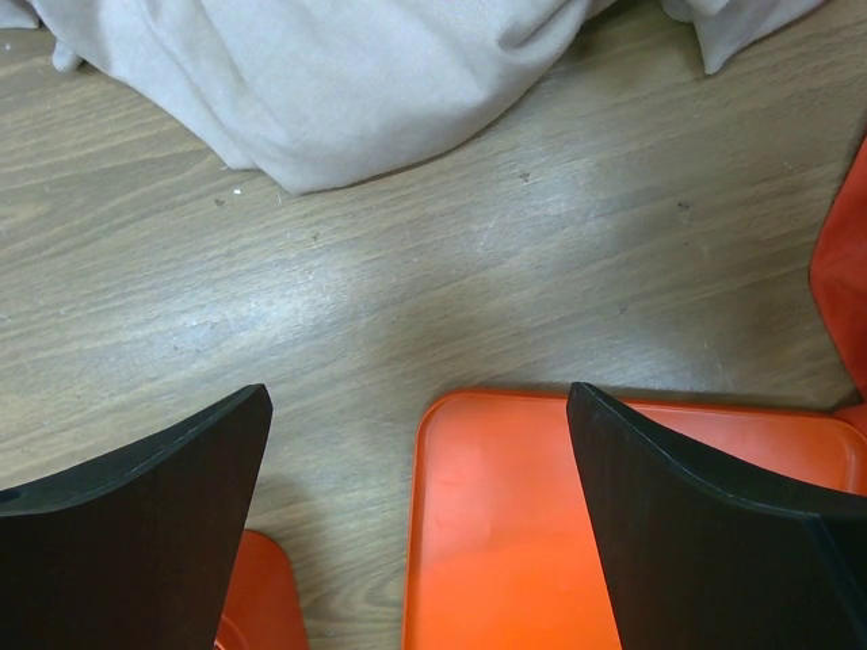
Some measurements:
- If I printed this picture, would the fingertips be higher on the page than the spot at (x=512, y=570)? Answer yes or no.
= Yes.
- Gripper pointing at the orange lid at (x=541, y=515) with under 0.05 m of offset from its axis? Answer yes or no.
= No.
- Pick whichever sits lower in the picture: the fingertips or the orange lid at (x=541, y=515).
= The orange lid at (x=541, y=515).
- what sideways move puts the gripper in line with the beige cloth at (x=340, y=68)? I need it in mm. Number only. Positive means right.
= -27
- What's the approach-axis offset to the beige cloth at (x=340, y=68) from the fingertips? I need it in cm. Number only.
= 10.6
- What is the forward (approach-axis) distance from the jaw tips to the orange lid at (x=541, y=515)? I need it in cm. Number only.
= 0.5
